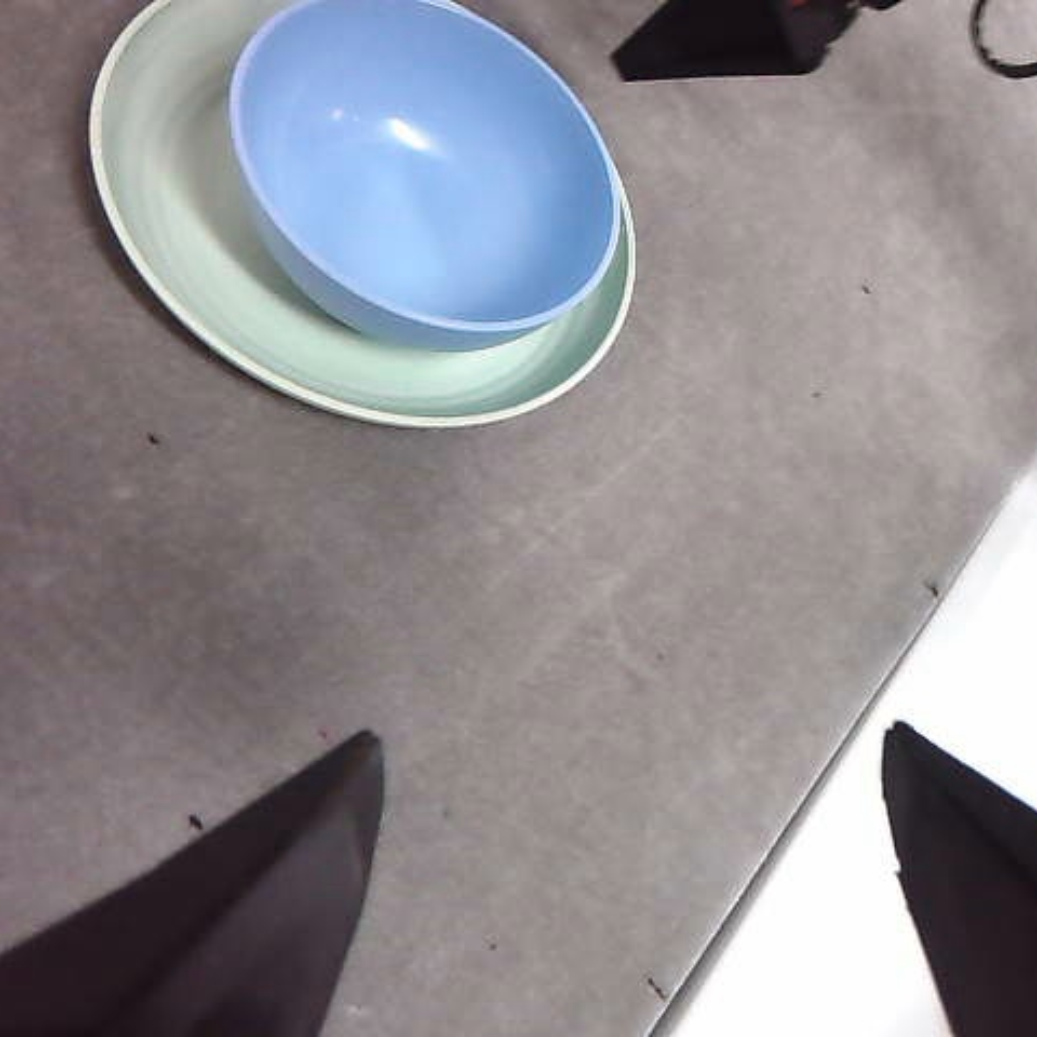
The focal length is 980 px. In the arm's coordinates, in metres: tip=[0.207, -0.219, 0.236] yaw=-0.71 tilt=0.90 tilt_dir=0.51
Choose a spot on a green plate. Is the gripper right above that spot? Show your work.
Green plate: pixel (167, 171)
Spot straight below the gripper: (357, 915)
Error right in the picture ~ -0.099 m
Error up in the picture ~ 0.238 m
Picture right, in the arm's axes = (cos(yaw), sin(yaw)) = (cos(-0.71), sin(-0.71)) = (0.758, -0.652)
Picture up, in the arm's axes = (-sin(yaw), cos(yaw)) = (0.652, 0.758)
Move = error right * picture right + error up * picture up = -0.099 * (0.758, -0.652) + 0.238 * (0.652, 0.758) = (0.080, 0.245) m
Goal = tip + move = (0.207, -0.219) + (0.080, 0.245) = (0.287, 0.026) m
Distance to move = sqrt(0.080**2 + 0.245**2) = 0.258 m
Lined up (within 0.02 m)? 0.258 >= 0.02, so no
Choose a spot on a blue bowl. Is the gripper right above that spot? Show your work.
Blue bowl: pixel (431, 178)
Spot straight below the gripper: (357, 915)
Error right in the picture ~ -0.007 m, after correcting for the viewing angle (in raw pixels, the point is right of the landing spot)
Error up in the picture ~ 0.279 m
Picture right, in the arm's axes = (cos(yaw), sin(yaw)) = (cos(-0.71), sin(-0.71)) = (0.758, -0.652)
Picture up, in the arm's axes = (-sin(yaw), cos(yaw)) = (0.652, 0.758)
Move = error right * picture right + error up * picture up = -0.007 * (0.758, -0.652) + 0.279 * (0.652, 0.758) = (0.177, 0.216) m
Goal = tip + move = (0.207, -0.219) + (0.177, 0.216) = (0.384, -0.003) m
Distance to move = sqrt(0.177**2 + 0.216**2) = 0.279 m
Lined up (within 0.02 m)? 0.279 >= 0.02, so no
